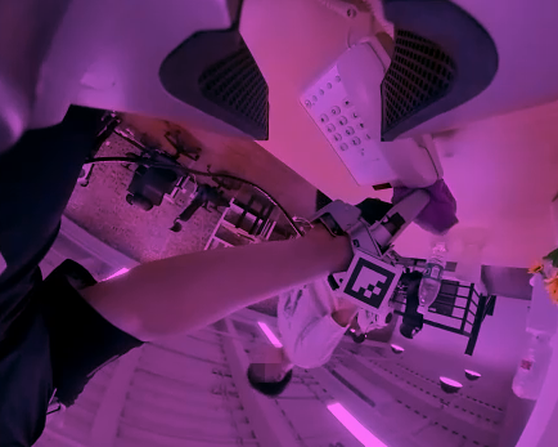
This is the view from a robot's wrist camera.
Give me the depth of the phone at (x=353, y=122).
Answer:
approximately 0.248 metres
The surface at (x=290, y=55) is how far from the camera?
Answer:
approximately 0.243 metres
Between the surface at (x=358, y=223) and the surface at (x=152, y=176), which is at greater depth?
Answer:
the surface at (x=152, y=176)
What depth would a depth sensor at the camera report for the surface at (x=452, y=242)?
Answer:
approximately 0.435 metres
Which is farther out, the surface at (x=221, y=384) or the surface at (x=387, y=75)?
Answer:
the surface at (x=221, y=384)
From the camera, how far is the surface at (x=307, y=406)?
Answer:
approximately 2.529 metres
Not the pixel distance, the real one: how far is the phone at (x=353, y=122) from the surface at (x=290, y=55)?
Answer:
approximately 0.142 metres
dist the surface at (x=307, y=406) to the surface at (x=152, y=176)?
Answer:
approximately 4.423 metres
